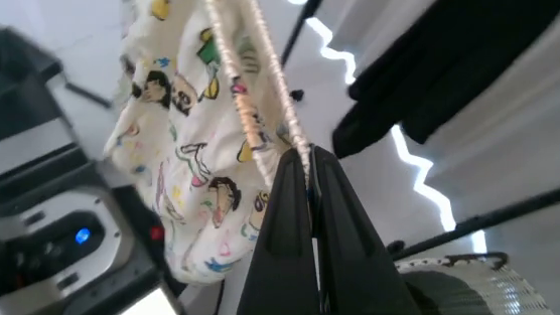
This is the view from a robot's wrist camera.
measured depth of pixel (107, 126):
1.01 m
d_depth(pixel (352, 0), pixel (32, 36)):
0.46 m
depth to pixel (376, 213):
1.22 m
pixel (426, 231) observed depth:
1.26 m
